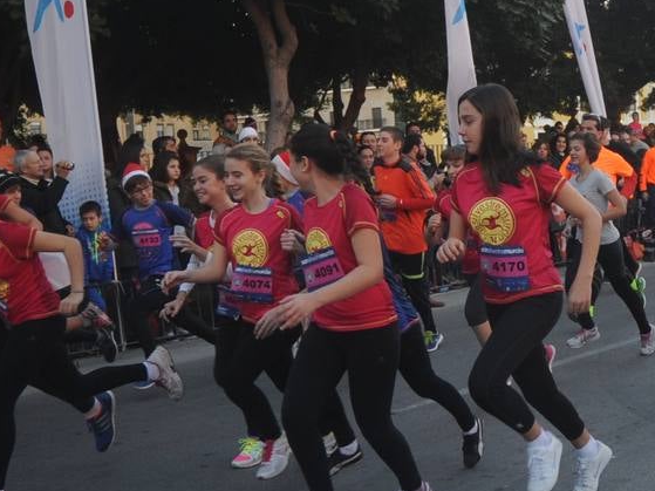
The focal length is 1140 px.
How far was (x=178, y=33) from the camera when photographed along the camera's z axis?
24885 millimetres

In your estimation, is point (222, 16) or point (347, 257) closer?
point (347, 257)

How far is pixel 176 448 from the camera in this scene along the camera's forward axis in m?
6.97

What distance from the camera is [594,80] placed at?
17230 millimetres

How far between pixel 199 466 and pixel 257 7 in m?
15.0

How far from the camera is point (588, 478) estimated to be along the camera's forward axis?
5132mm

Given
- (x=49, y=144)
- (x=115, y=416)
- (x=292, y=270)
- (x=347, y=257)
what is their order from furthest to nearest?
(x=49, y=144) > (x=115, y=416) > (x=292, y=270) > (x=347, y=257)

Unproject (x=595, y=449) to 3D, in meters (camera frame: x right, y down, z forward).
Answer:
(1.24, 0.95, 5.16)

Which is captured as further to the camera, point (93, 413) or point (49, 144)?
point (49, 144)

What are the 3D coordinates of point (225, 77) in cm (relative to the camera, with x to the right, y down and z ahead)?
(-229, -387, 2715)

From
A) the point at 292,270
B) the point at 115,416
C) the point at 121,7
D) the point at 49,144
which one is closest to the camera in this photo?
the point at 292,270

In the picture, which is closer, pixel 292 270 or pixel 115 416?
pixel 292 270

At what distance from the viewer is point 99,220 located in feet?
35.2

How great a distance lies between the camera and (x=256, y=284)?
19.0 ft

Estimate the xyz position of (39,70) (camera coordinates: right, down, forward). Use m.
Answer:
(-2.73, -1.68, 11.60)

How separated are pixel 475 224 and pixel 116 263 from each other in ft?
23.1

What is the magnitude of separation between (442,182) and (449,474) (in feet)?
28.6

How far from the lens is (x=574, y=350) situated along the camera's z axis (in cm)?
923

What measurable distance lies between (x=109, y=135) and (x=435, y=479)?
2069 cm

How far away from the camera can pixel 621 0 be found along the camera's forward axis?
94.8 ft

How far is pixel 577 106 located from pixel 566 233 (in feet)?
64.1

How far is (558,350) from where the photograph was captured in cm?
929

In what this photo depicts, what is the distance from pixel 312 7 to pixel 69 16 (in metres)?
10.2
